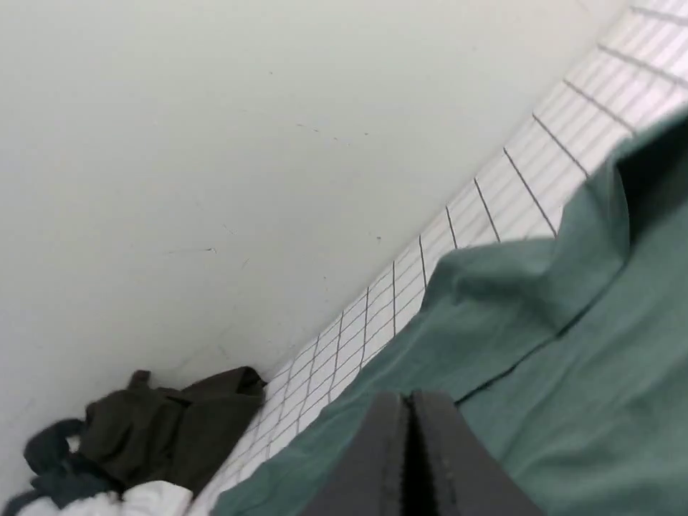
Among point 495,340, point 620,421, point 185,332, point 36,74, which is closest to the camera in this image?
point 620,421

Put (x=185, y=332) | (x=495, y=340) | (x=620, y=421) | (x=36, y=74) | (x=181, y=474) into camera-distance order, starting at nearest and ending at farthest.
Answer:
(x=620, y=421), (x=495, y=340), (x=36, y=74), (x=181, y=474), (x=185, y=332)

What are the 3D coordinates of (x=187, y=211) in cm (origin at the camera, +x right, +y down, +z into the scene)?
(-19.2, -5.7, 81.8)

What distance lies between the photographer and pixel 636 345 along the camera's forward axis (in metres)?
0.36

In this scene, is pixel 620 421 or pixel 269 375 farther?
pixel 269 375

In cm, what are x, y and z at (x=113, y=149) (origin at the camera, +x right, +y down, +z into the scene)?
(-26.6, -12.6, 78.0)

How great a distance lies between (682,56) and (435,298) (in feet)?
0.95

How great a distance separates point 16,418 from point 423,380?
0.71 metres

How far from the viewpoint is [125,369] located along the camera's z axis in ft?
3.08

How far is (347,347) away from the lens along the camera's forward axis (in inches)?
30.60

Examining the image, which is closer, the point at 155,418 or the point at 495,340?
the point at 495,340

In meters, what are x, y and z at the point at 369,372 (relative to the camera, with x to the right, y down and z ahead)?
(0.025, 0.111, 0.627)

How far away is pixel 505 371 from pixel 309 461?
8.63 inches

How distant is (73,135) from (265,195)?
223mm

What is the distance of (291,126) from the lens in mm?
763

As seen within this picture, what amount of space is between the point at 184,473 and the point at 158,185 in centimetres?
35.6

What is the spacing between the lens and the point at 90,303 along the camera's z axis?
885 millimetres

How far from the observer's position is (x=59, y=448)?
939 mm

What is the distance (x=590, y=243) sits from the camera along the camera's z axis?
0.43 m

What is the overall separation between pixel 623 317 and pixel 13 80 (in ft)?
2.22

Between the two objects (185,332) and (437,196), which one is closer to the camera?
(437,196)

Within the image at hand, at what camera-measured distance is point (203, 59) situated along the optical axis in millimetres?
732

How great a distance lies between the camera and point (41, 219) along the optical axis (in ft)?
2.70
